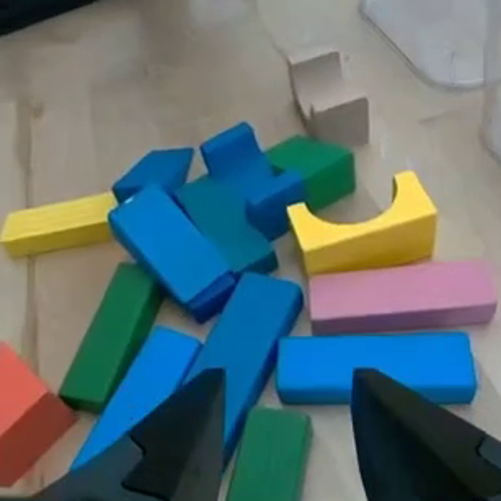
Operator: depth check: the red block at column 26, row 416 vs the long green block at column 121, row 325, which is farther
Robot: the long green block
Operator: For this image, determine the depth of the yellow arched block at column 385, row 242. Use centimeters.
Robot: approximately 23.4 cm
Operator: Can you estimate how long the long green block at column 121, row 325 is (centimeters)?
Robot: approximately 7.2 cm
